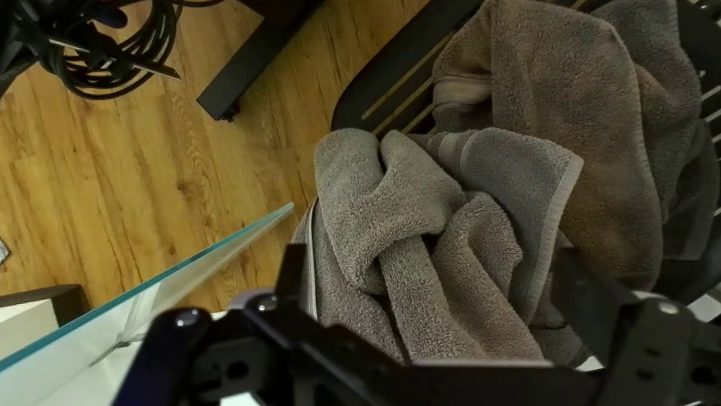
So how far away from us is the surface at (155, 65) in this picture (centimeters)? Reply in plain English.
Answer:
The surface at (155, 65) has a depth from the camera of 55.7 centimeters.
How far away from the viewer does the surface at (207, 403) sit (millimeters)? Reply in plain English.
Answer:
The range from the camera to the surface at (207, 403) is 109 millimeters.
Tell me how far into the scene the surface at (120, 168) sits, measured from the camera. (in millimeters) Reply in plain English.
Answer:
The distance from the camera to the surface at (120, 168) is 1263 millimeters.
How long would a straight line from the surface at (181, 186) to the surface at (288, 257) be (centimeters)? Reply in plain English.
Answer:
The surface at (181, 186) and the surface at (288, 257) sit about 119.8 centimeters from each other.
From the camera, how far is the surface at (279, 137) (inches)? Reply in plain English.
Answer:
Along the camera's viewing axis, the surface at (279, 137) is 46.2 inches out.
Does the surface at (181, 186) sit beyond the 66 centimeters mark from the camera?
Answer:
Yes.
